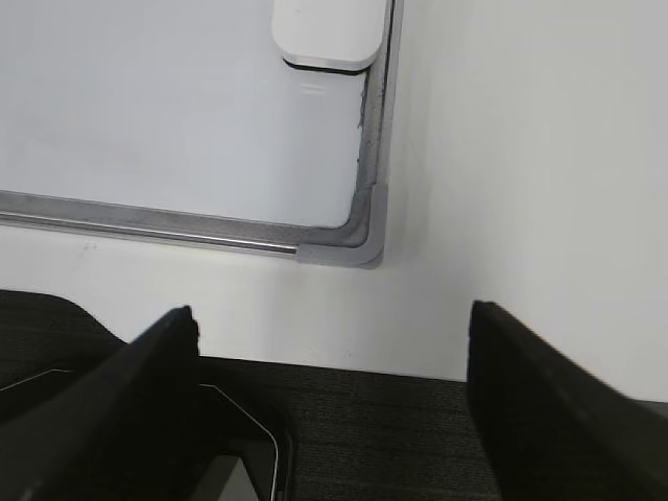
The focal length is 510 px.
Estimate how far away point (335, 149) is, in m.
0.295
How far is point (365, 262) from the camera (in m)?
0.276
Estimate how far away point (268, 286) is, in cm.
28.9
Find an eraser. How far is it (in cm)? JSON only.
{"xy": [326, 31], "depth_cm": 28.2}
